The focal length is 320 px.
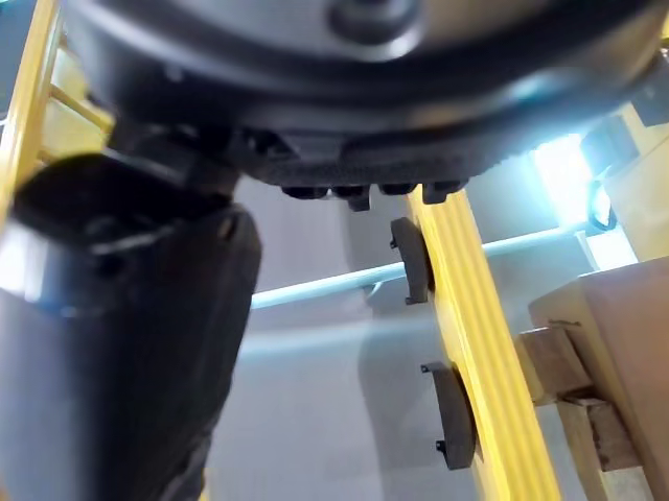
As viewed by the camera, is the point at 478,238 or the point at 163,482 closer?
the point at 163,482

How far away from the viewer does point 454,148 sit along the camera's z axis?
0.194 feet

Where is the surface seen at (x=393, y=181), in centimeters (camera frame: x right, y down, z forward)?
(1.2, -1.7, 7.1)

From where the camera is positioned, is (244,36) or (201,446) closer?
(244,36)

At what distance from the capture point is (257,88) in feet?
0.145

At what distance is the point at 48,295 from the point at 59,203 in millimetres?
12

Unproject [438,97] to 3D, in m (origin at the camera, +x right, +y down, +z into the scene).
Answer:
(0.015, -0.024, 0.047)

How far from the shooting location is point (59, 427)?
0.144 feet

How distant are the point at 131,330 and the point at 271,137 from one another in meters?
0.036

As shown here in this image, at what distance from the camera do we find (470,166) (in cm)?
6.6

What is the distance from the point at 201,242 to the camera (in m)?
0.049

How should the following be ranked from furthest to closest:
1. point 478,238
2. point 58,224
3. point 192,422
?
point 478,238 → point 192,422 → point 58,224

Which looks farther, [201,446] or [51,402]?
[201,446]

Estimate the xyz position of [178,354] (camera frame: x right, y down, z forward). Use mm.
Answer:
(-27, 16, 52)

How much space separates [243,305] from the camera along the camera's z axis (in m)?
0.064

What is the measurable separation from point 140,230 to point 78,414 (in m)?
0.028

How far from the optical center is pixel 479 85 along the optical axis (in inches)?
1.83

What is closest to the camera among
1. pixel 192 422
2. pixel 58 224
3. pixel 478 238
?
pixel 58 224

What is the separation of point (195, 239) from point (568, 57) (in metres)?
0.061

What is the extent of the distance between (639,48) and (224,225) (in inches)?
2.71

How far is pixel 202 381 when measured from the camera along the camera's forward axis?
2.35 inches

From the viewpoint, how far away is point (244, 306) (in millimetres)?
65
